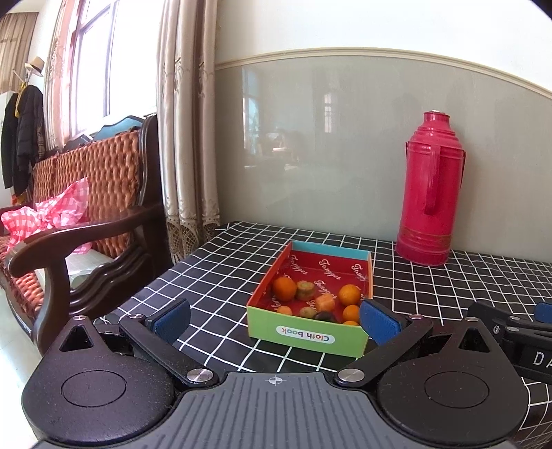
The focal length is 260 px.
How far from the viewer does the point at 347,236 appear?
69.6 cm

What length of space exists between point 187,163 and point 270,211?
29.7 centimetres

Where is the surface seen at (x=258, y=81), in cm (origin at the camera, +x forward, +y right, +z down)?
(68.2, -5.2, -47.8)

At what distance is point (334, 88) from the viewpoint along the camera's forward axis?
2.004 ft

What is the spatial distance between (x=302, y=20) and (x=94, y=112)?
50.39 inches

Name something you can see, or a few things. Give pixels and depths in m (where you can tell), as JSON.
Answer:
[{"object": "curtain", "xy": [186, 137], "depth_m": 0.673}, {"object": "shallow cardboard box", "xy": [306, 337], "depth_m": 0.310}, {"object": "wooden armchair", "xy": [86, 221]}, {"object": "tall red thermos", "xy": [430, 193], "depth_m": 0.454}]

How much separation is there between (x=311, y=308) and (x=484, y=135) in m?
0.645

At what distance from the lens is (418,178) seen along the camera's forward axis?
1.606 ft

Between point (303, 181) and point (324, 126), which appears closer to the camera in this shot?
point (324, 126)

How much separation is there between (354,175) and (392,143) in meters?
0.141

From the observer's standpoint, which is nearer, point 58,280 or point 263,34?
point 58,280

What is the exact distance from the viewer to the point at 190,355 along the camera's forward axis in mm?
306

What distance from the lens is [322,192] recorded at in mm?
724

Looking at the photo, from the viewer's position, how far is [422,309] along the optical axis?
38.5 cm

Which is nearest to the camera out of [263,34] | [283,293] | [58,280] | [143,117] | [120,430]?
[120,430]

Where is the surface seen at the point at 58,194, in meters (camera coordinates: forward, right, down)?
(1.082, -1.258, -0.255)

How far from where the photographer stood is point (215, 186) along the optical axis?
0.781 meters

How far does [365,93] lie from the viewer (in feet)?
1.917
